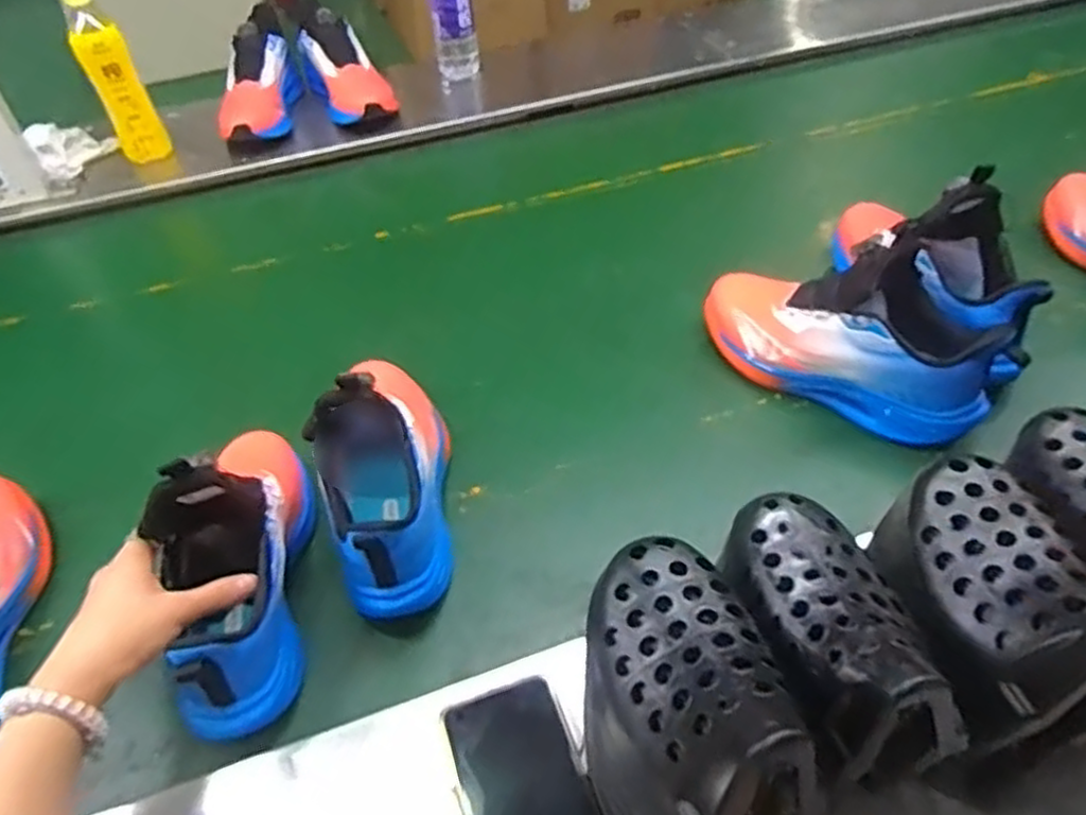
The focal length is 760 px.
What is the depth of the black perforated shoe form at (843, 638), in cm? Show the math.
Edge pixels: (764, 493), (909, 774)
Real span parallel to the image plane ~ 16.3 cm
Apparent span = sqrt((909 - 764)**2 + (774 - 493)**2) = 316 px
Distance = focal length * real span / apparent span = 760 * 16.3 / 316 = 39.2 cm
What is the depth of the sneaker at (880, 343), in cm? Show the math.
Edge pixels: (711, 285), (991, 404)
Real span parallel to the image plane ~ 27.6 cm
Apparent span = sqrt((991 - 711)**2 + (404 - 285)**2) = 304 px
Distance = focal length * real span / apparent span = 760 * 27.6 / 304 = 69.0 cm
